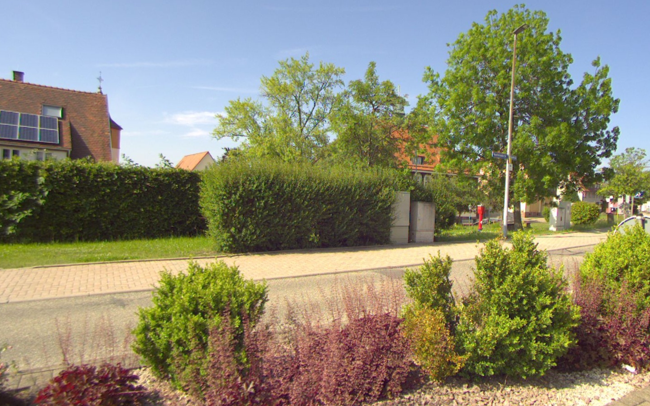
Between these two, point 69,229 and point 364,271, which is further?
point 69,229

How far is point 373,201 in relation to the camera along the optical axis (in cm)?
1244

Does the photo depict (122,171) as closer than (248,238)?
No

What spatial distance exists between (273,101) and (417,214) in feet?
118

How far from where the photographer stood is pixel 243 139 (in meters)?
47.6

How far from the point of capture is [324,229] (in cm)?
1169

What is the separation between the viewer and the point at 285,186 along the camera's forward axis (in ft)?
35.3

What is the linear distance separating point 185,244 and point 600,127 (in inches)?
831

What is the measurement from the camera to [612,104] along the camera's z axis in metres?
23.5

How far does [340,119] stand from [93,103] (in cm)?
2577

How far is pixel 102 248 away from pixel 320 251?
16.4 feet

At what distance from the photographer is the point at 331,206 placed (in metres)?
11.7

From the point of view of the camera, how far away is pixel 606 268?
4329mm

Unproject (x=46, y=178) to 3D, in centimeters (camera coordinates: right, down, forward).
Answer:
(-755, -65, 1238)

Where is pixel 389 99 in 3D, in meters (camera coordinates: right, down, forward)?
(1.95, -2.99, 13.28)

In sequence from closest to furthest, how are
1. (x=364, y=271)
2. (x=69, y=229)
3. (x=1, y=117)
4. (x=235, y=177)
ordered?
(x=364, y=271), (x=235, y=177), (x=69, y=229), (x=1, y=117)

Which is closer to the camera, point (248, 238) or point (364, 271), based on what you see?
point (364, 271)

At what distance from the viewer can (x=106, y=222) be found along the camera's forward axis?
13.0 metres

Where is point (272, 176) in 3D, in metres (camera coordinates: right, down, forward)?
(-1.28, -0.63, 10.81)

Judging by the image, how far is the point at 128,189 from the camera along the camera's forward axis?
13450 millimetres

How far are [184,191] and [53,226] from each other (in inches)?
141

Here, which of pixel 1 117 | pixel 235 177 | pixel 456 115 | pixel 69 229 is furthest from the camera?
pixel 1 117

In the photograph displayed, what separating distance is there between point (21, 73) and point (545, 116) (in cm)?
3330
